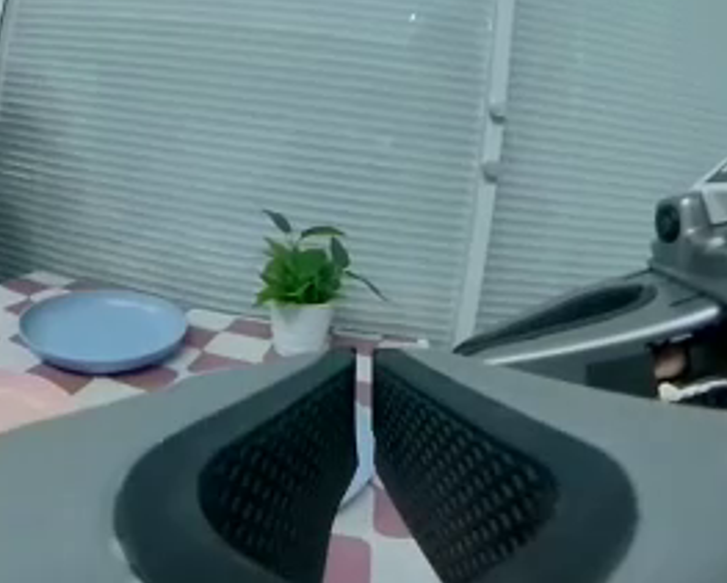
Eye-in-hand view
Input: Estimate how far from the lens the spot at pixel 457,120 is.
(A) 27.8 inches (B) 7.4 inches (C) 14.3 inches (D) 53.8 inches
Output: (A) 27.8 inches
Input: Can you tell how far the spot at pixel 656,172 is from the camera?
(A) 28.4 inches (B) 47.9 inches
Output: (A) 28.4 inches
Input: Are the camera and the spot at pixel 272,272 separated by more than 50 inches?
(A) No (B) Yes
Output: (A) No
Input: Looking at this photo, what's the depth of the spot at pixel 692,241?
(A) 5.9 inches (B) 3.1 inches
Output: (A) 5.9 inches
